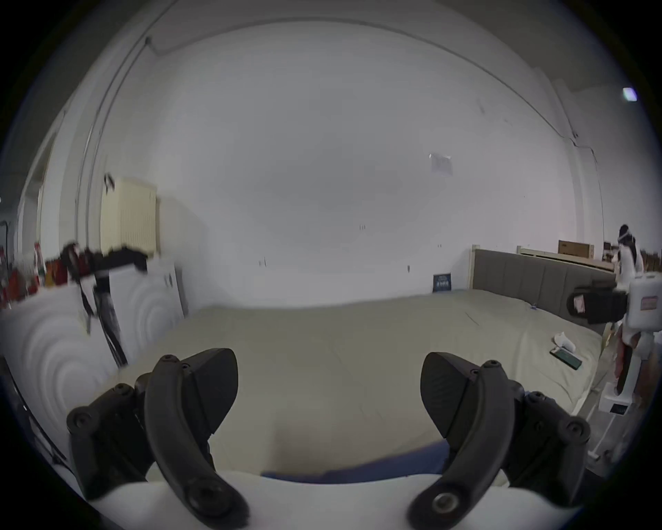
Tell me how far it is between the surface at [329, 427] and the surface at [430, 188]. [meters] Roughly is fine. About 1.49 meters.
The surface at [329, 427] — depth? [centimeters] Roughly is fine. About 34 centimeters from the camera.
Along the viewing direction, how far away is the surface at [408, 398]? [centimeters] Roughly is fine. Close to 41 centimeters.
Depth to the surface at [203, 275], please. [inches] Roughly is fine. It's about 45 inches away.
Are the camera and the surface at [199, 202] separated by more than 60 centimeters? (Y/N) Y
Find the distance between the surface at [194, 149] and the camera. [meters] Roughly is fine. The depth is 1.00 meters.
